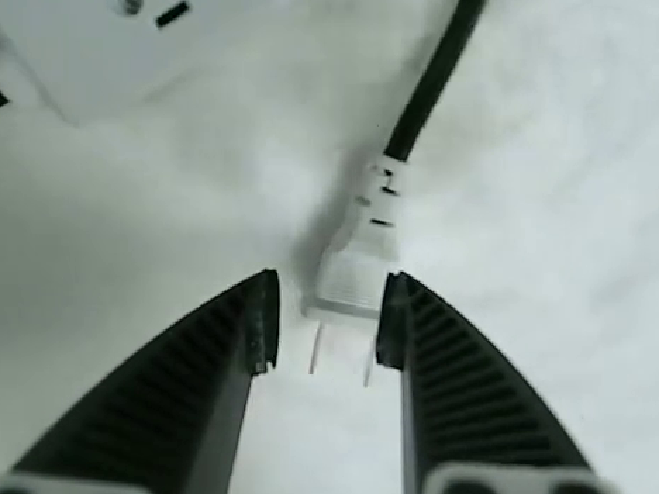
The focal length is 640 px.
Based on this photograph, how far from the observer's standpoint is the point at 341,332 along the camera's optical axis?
0.156 metres

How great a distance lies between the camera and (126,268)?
147mm

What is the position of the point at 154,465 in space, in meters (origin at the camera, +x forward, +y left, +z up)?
(0.085, 0.023, -0.028)

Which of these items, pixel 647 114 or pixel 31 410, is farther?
pixel 31 410

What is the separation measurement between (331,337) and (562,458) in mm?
76

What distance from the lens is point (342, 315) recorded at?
148 mm

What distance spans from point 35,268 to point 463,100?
0.103 meters

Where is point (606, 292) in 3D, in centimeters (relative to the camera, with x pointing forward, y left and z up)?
(15.2, -6.4, -1.0)

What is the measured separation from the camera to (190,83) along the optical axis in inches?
5.13

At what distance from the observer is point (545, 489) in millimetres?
78

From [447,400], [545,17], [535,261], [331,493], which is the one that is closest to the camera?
[447,400]

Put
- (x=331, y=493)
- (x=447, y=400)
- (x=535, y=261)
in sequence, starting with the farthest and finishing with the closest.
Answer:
(x=331, y=493) → (x=535, y=261) → (x=447, y=400)

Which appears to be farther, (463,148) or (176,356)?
(463,148)

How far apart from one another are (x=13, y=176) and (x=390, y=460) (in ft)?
0.380

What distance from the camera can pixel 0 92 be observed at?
124 mm

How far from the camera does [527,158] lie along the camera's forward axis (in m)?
0.139

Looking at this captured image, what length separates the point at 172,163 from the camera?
0.137 metres

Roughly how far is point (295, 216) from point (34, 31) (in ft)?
0.209

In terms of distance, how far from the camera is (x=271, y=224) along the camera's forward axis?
144 mm

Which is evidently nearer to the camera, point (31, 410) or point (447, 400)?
point (447, 400)

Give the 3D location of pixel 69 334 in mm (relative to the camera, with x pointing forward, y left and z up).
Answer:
(154, 63, -21)

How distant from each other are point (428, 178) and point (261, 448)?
0.083m
